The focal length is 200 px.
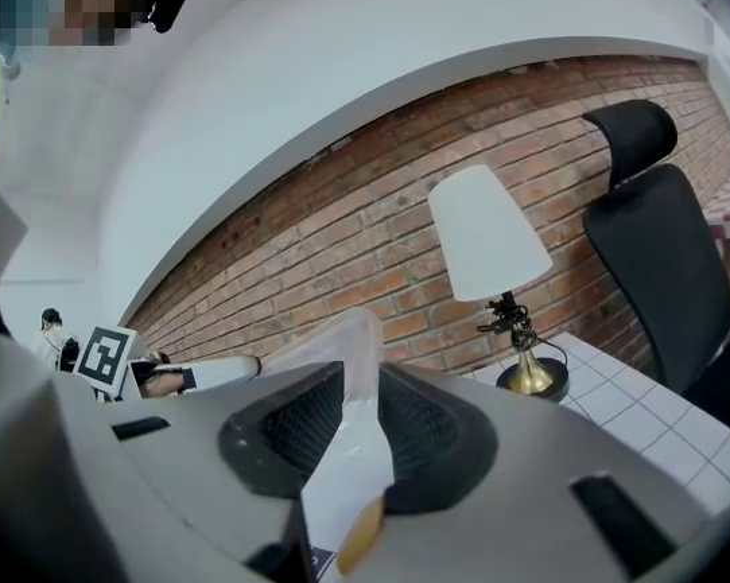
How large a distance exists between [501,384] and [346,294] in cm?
40.7

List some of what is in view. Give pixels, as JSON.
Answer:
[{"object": "bag", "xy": [344, 473]}]

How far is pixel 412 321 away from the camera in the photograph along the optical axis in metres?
0.504

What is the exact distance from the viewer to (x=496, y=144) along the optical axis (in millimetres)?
385

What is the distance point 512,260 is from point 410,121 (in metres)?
0.475

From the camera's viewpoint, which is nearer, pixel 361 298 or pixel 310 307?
pixel 361 298

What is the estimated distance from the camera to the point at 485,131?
0.385 meters

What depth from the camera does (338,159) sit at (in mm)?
504

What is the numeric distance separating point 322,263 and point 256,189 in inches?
12.35

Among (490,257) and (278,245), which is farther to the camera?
(278,245)

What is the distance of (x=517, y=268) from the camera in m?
0.219

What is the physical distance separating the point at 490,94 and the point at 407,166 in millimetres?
341

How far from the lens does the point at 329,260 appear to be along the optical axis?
1.803 feet

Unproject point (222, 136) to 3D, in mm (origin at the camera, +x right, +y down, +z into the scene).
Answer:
(-458, -483, 453)

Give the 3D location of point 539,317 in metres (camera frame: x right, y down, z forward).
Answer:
(0.423, 0.073, 0.412)

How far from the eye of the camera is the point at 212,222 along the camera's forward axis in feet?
1.909

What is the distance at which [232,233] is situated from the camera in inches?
25.68

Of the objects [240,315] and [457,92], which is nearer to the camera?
[457,92]
